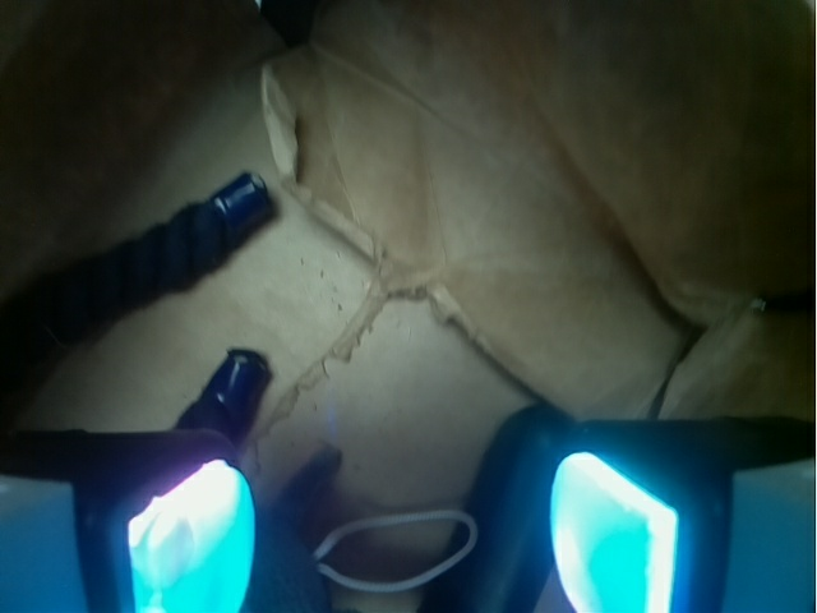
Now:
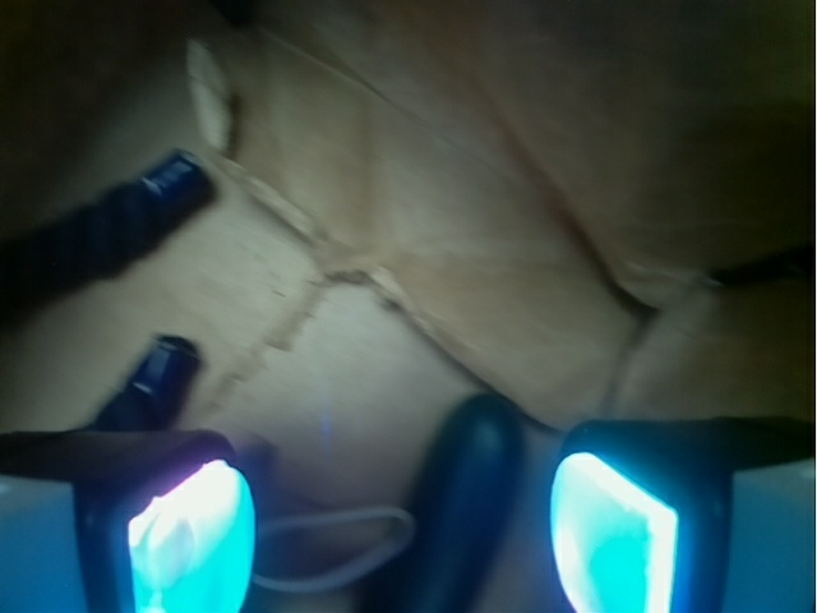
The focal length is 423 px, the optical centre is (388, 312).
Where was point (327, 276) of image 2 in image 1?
[388, 293]
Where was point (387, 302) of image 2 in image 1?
[444, 317]
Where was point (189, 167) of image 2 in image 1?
[254, 188]
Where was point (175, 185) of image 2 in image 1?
[240, 205]
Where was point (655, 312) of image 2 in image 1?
[702, 330]
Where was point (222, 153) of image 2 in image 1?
[292, 179]
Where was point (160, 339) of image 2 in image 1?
[230, 350]
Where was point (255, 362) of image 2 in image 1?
[319, 372]
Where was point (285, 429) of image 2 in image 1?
[347, 436]
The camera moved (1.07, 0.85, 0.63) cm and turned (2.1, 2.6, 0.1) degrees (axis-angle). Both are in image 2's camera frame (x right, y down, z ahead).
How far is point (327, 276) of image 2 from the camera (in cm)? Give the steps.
Match in image 1: (388, 293)
Lens distortion: small
With the camera's turn undone = (388, 293) rotated by (-2.1, -2.6, -0.1) degrees = (369, 309)
Shift in x = 369 - 327 = 42 px
Pixels from centre = 369 - 388 = -19 px
Depth = (focal length · move right - pixels from centre · move ahead) / shift = (423 · 1.07 - (-19) · 0.63) / 42 = (452.61 - (-11.97)) / 42 = 464.58 / 42 = 11.1 cm
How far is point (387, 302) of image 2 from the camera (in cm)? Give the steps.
Match in image 1: (444, 317)
Lens distortion: small
With the camera's turn undone = (444, 317) rotated by (-2.1, -2.6, -0.1) degrees = (425, 332)
Shift in x = 425 - 387 = 38 px
Pixels from centre = 425 - 388 = 37 px
Depth = (focal length · move right - pixels from centre · move ahead) / shift = (423 · 1.07 - 37 · 0.63) / 38 = (452.61 - 23.31) / 38 = 429.3 / 38 = 11.3 cm
